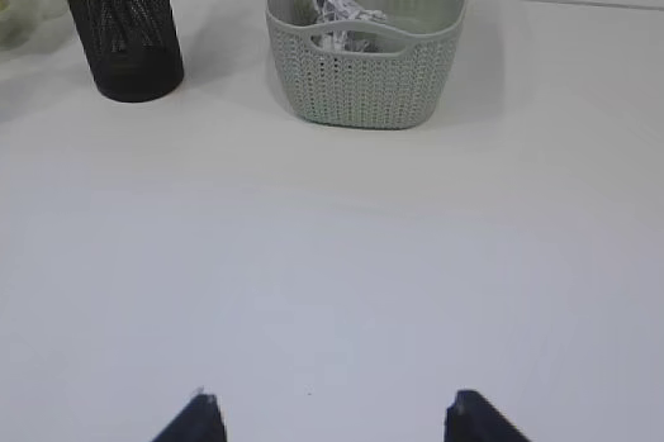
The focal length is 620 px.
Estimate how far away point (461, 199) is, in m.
0.468
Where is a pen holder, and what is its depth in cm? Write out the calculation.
Location: (126, 50)
Edge pixels: (87, 55), (176, 36)
Size in the image = √((176 - 87)² + (55 - 36)²) = 91 px
Physical size ≈ 7.4 cm
Depth = focal length × physical size / size in the image = 620 × 7.4 / 91 = 50.4 cm
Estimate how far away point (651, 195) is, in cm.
46.8
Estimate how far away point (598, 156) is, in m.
0.496
